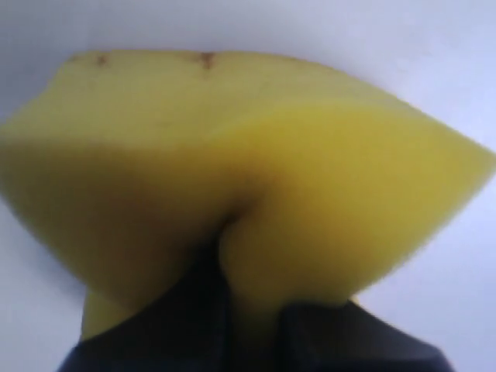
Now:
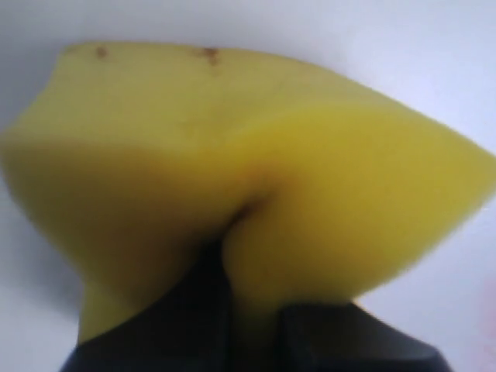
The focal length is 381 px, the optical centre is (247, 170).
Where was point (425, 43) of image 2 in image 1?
out of view
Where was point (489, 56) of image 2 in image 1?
out of view
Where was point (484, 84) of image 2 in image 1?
out of view
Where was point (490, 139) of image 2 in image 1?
out of view
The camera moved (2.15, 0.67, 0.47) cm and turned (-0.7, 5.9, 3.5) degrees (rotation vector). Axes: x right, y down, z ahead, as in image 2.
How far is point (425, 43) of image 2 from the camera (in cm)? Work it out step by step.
In image 1: out of view, so can't triangulate
Depth ≈ 12.1 cm
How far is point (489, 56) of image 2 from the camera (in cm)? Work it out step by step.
In image 1: out of view, so can't triangulate
Depth ≈ 12.3 cm
